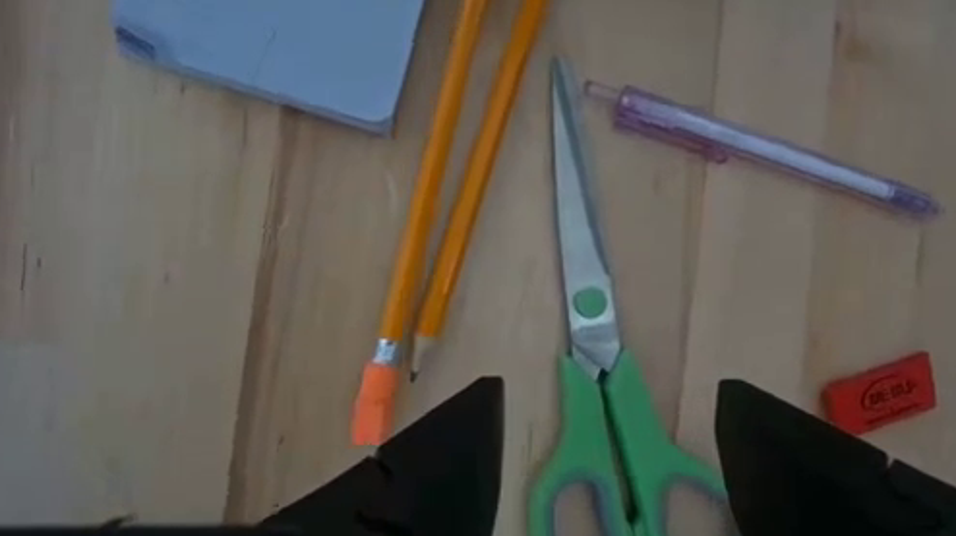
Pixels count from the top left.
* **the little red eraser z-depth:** 23.3 cm
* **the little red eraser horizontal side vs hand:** Right
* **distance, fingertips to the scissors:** 10.2 cm
